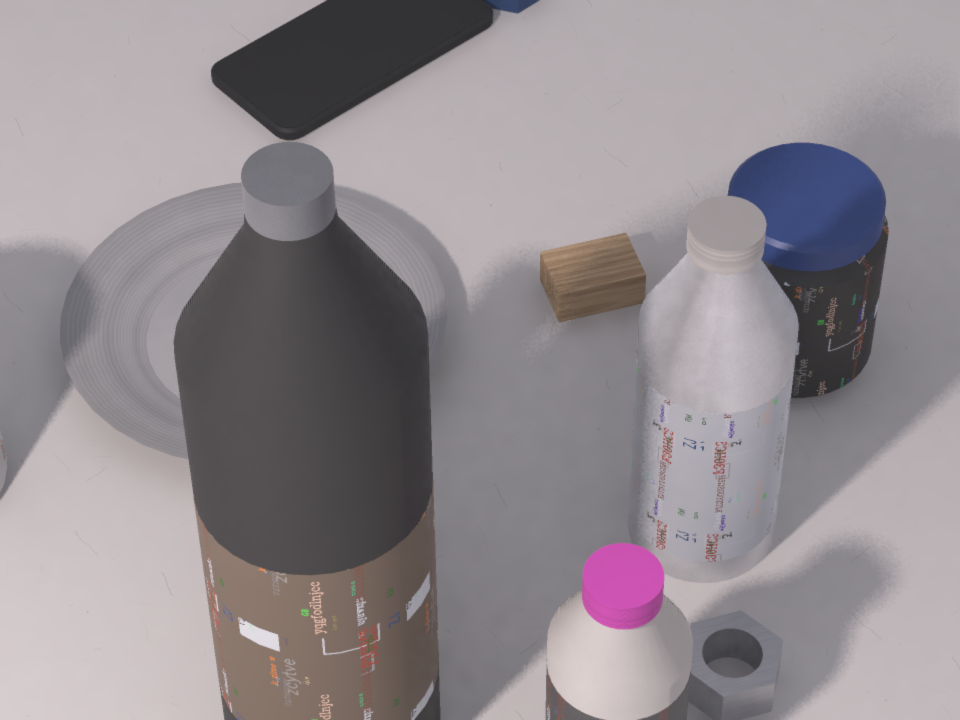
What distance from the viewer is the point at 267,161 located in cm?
87.2

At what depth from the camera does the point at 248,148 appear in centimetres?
132.6

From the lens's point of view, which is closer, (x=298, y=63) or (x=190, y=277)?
(x=190, y=277)

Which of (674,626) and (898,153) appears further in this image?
(898,153)

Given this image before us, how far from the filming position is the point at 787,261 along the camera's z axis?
1147 millimetres

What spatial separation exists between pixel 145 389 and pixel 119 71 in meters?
0.226

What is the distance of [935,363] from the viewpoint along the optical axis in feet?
4.028

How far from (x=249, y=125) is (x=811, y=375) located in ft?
1.061

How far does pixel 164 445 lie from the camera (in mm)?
1177

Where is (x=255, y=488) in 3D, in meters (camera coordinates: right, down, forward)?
(-0.077, 0.044, 0.923)

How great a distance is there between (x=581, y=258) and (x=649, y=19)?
0.642 feet

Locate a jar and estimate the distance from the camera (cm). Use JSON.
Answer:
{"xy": [821, 253], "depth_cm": 114.1}

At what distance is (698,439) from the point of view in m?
1.075

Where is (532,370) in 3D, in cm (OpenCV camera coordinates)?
(2.4, 0.5, 122.7)

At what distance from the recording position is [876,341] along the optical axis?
1237mm

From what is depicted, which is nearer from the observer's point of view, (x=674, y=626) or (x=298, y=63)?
(x=674, y=626)

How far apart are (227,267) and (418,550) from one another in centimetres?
14.7

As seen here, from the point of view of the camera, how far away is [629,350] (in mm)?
1234

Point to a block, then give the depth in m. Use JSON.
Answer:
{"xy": [592, 277], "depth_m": 1.239}
